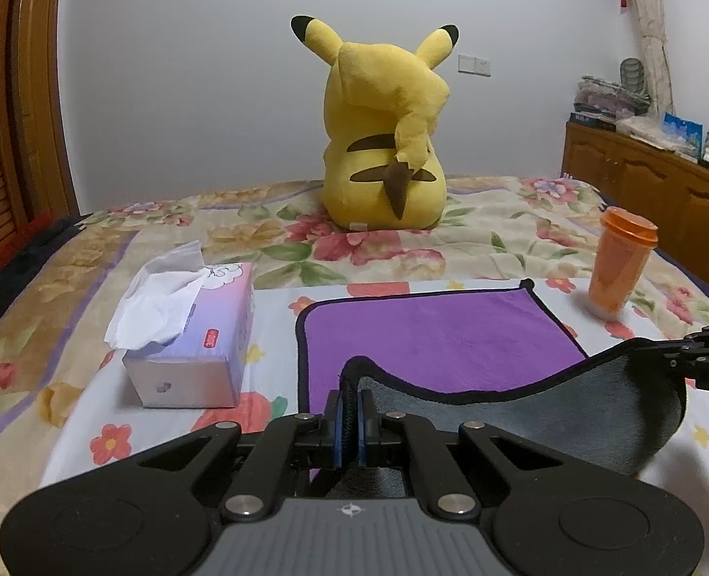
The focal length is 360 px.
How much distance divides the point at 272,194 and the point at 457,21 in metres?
1.31

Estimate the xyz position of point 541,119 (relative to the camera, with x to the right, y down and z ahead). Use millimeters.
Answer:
(980, -911, 1565)

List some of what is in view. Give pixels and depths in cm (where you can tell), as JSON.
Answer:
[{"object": "grey underside", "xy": [591, 406]}, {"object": "orange lidded cup", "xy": [620, 266], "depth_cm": 34.9}, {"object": "yellow Pikachu plush", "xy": [388, 136], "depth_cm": 58.5}, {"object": "purple towel", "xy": [427, 339], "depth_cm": 34.9}, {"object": "wooden cabinet", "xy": [649, 184], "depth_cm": 109.9}, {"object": "tissue box", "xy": [195, 348], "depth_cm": 24.7}]

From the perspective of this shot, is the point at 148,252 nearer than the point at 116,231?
Yes

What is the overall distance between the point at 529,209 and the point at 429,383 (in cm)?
68.2

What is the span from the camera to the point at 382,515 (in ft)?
0.18

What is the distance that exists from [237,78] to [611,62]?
6.646ft

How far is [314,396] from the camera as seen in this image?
28.1cm

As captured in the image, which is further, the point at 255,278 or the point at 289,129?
the point at 289,129

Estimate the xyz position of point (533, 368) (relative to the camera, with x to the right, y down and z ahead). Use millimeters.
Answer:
(172, 74, 308)

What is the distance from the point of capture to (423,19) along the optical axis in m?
1.27

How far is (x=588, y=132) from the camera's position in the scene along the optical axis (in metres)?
1.43

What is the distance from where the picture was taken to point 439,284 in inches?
17.58

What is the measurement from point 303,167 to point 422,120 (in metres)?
1.12

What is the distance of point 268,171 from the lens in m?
1.55

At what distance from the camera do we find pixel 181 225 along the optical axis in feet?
2.24

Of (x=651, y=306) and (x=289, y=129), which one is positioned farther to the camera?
(x=289, y=129)

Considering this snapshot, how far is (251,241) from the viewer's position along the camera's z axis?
24.51 inches
